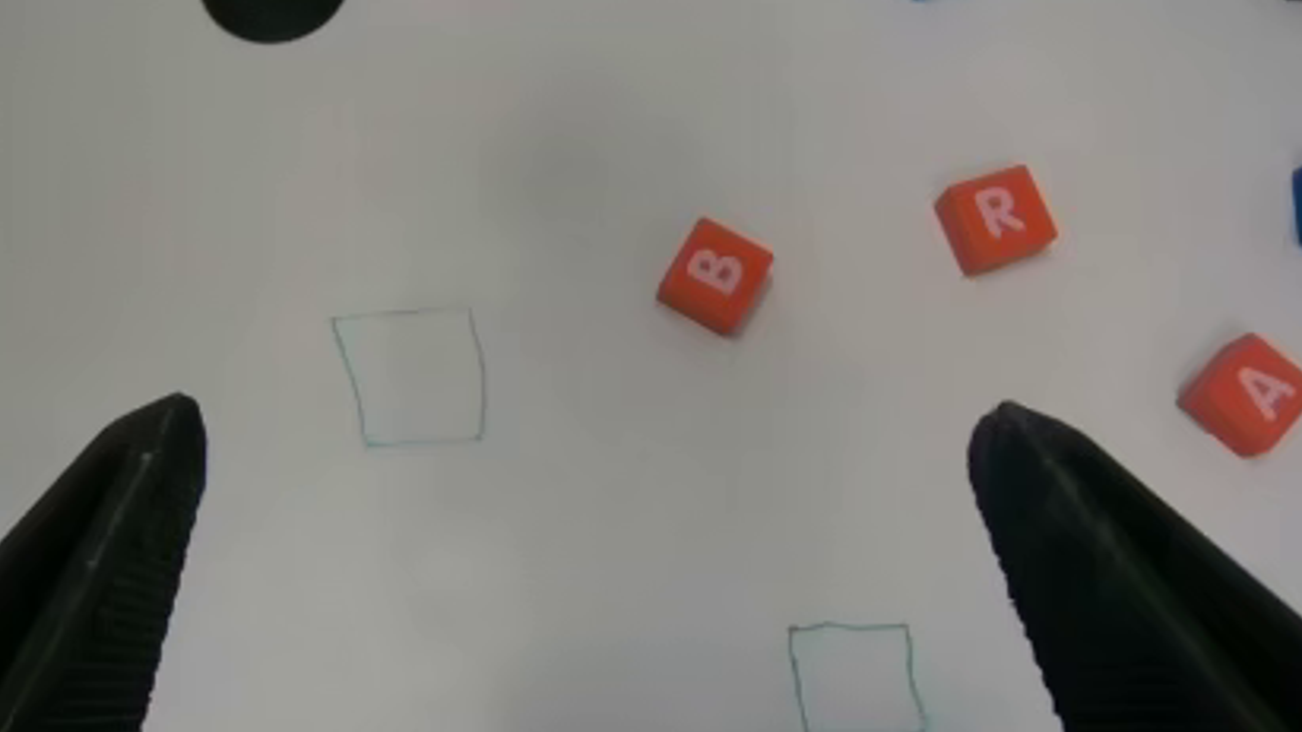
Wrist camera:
How far should the jaws open to grab the block at [1249, 394]?
Answer:
3 cm
What's the distance from my viewpoint to the block at [1249, 394]?
Answer:
34 cm
